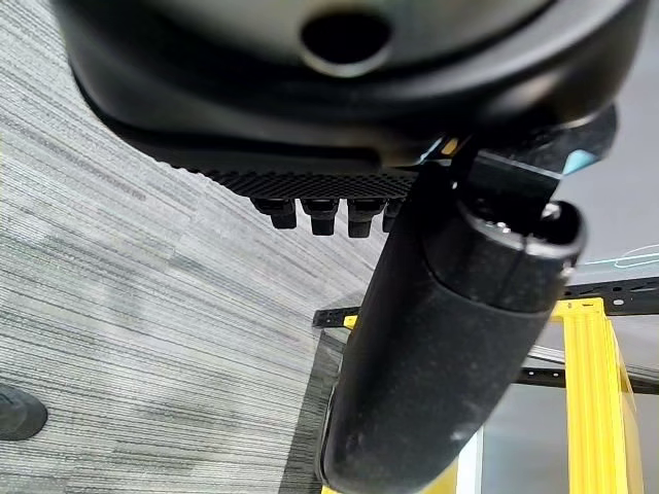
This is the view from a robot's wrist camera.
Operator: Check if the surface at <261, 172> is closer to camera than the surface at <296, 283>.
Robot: Yes
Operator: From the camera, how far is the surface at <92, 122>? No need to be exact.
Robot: 52 centimetres
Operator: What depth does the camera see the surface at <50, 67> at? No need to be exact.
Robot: 49 centimetres
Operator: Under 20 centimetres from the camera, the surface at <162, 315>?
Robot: No
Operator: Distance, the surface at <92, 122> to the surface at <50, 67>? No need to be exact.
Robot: 10 centimetres
